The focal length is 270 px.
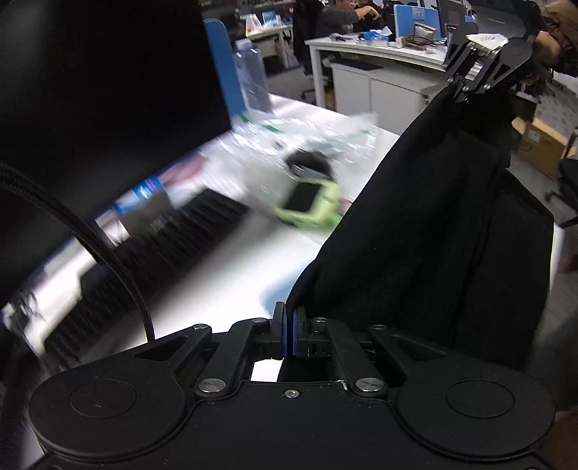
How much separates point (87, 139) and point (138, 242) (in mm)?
209

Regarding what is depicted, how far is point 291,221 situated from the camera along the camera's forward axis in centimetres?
39.0

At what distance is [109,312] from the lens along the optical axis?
316 mm

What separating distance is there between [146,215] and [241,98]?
1.204 feet

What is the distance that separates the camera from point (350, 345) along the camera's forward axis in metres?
0.082

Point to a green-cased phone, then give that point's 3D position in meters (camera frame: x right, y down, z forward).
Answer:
[311,206], at (0.025, -0.048, 0.379)

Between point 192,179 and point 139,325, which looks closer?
point 139,325

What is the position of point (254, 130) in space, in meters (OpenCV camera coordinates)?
(-0.084, -0.240, 0.548)

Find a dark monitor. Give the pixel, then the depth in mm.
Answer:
[108, 90], 245 mm

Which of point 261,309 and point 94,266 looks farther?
point 94,266

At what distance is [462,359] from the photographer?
2.47 inches

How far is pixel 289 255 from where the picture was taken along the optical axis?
35.6 centimetres

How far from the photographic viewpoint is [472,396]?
4.6cm

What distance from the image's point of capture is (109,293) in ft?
1.124

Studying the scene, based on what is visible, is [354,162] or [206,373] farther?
[354,162]

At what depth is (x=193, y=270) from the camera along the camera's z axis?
14.53 inches

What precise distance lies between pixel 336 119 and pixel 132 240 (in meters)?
0.521

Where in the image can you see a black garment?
(434, 224)

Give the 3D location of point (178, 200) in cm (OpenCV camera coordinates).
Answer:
(-22.9, -8.1, 49.8)

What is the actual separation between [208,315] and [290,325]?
0.232m
